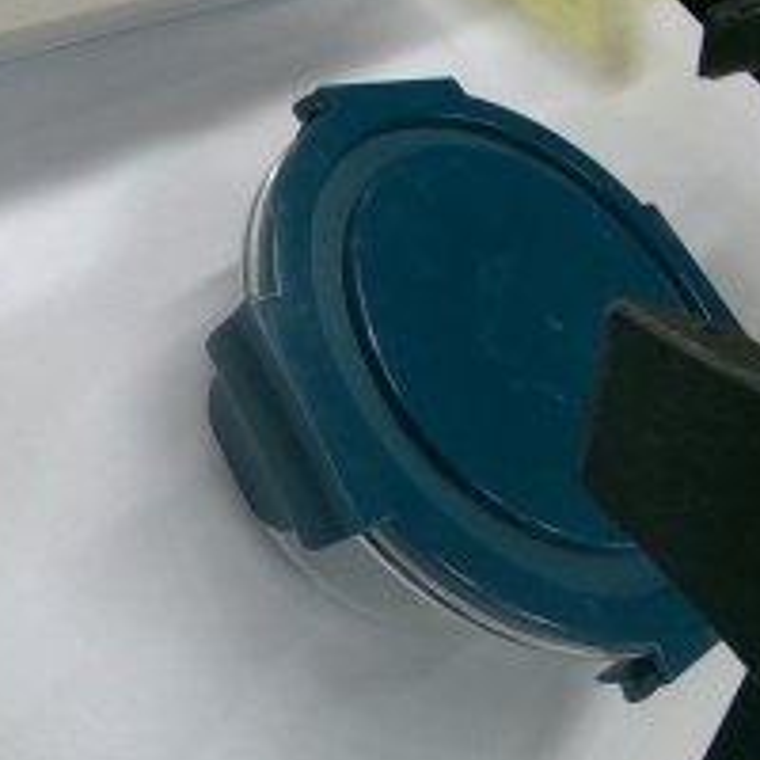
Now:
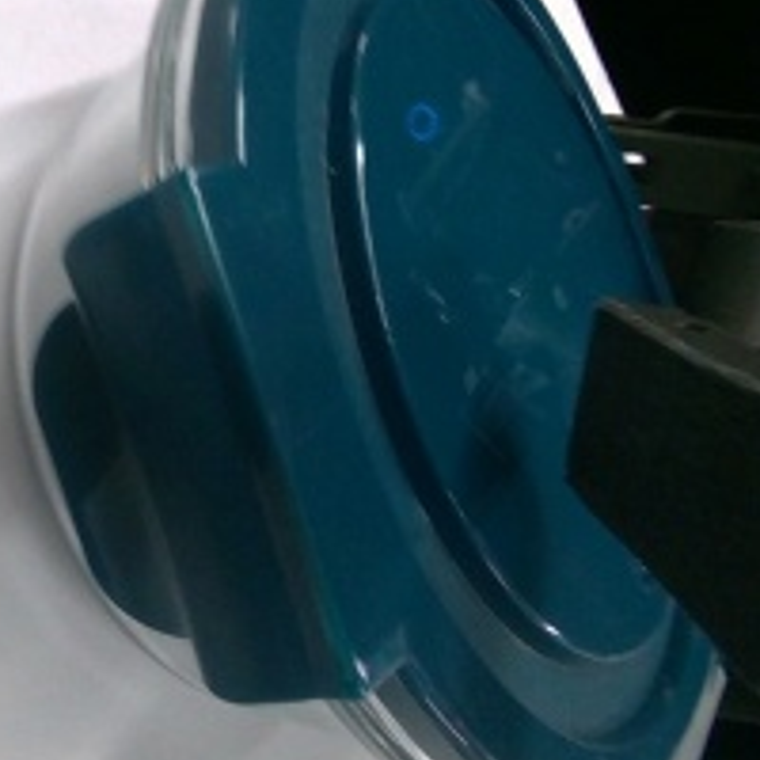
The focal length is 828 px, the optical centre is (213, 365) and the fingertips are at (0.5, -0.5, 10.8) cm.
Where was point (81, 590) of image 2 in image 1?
[264, 543]
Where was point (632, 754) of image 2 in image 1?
[629, 607]
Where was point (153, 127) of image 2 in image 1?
[248, 281]
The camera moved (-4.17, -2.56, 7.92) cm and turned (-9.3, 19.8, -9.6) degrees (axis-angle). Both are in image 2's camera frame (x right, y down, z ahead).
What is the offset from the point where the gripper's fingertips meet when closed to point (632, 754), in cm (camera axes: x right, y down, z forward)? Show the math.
Same point in image 1: (629, 607)
Lens distortion: small
With the camera's turn undone = (629, 607) rotated by (9.3, -19.8, 9.6) degrees = (277, 486)
Disparity in x = 277 - 632 = -355 px
Pixels from centre = 277 - 213 = 64 px
Depth = (focal length · move right - pixels from centre · move ahead) / disparity = (828 · (-4.17) - 64 · 7.92) / (-355) = (-3452.76 - 506.88) / (-355) = -3959.64 / (-355) = 11.2 cm
Right of the camera = (x - centre x) · depth / focal length = (632 - 213) · 11.2 / 828 = 5.7 cm
Down from the camera = (y - centre y) · depth / focal length = (754 - 365) · 11.2 / 828 = 5.3 cm
From the fingertips = (right, down, depth) - fingertips = (5.7, 5.3, 11.2) - (0.5, -0.5, 10.8) = (5.2, 5.8, 0.4) cm
Would closing now pinch that exact spot? no
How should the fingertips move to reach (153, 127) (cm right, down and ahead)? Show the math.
Same point in image 1: (248, 281)
Lens distortion: small
With the camera's turn undone = (248, 281) rotated by (9.3, -19.8, 9.6) degrees = (-22, 116)
Disparity in x = -22 - 153 = -175 px
Pixels from centre = -22 - 213 = -235 px
Depth = (focal length · move right - pixels from centre · move ahead) / disparity = (828 · (-4.17) - (-235) · 7.92) / (-175) = (-3452.76 - (-1861.2)) / (-175) = -1591.56 / (-175) = 9.1 cm
Right of the camera = (x - centre x) · depth / focal length = (153 - 213) · 9.1 / 828 = -0.7 cm
Down from the camera = (y - centre y) · depth / focal length = (127 - 365) · 9.1 / 828 = -2.6 cm
From the fingertips = (right, down, depth) - fingertips = (-0.7, -2.6, 9.1) - (0.5, -0.5, 10.8) = (-1.2, -2.1, -1.7) cm
Would closing now pinch that exact spot? no
